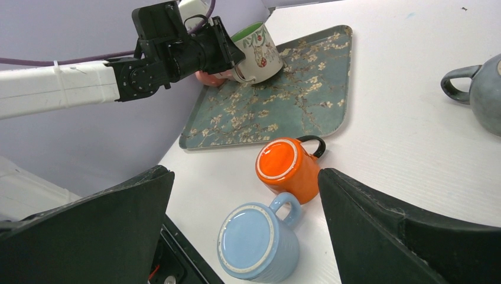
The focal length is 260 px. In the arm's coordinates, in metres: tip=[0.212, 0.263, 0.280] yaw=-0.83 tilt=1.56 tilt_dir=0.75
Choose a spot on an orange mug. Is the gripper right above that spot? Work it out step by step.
Orange mug: pixel (288, 168)
Spot straight below the gripper: (360, 268)
Error right in the image ≈ -0.050 m
Error up in the image ≈ 0.123 m
Image right, in the arm's axes = (cos(yaw), sin(yaw)) = (cos(-0.83), sin(-0.83)) = (0.675, -0.738)
Image up, in the arm's axes = (-sin(yaw), cos(yaw)) = (0.738, 0.675)
Move = error right * image right + error up * image up = -0.050 * (0.675, -0.738) + 0.123 * (0.738, 0.675) = (0.057, 0.120) m
New position = tip + move = (0.212, 0.263) + (0.057, 0.120) = (0.269, 0.383) m
Length of the move = sqrt(0.057^2 + 0.120^2) = 0.133 m
Lined up (within 0.02 m)? 0.133 >= 0.02, so no
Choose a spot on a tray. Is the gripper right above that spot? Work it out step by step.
Tray: pixel (291, 106)
Spot straight below the gripper: (360, 268)
Error right in the image ≈ -0.056 m
Error up in the image ≈ 0.324 m
Image right, in the arm's axes = (cos(yaw), sin(yaw)) = (cos(-0.83), sin(-0.83)) = (0.675, -0.738)
Image up, in the arm's axes = (-sin(yaw), cos(yaw)) = (0.738, 0.675)
Move = error right * image right + error up * image up = -0.056 * (0.675, -0.738) + 0.324 * (0.738, 0.675) = (0.201, 0.260) m
New position = tip + move = (0.212, 0.263) + (0.201, 0.260) = (0.413, 0.523) m
Length of the move = sqrt(0.201^2 + 0.260^2) = 0.329 m
Lined up (within 0.02 m)? 0.329 >= 0.02, so no
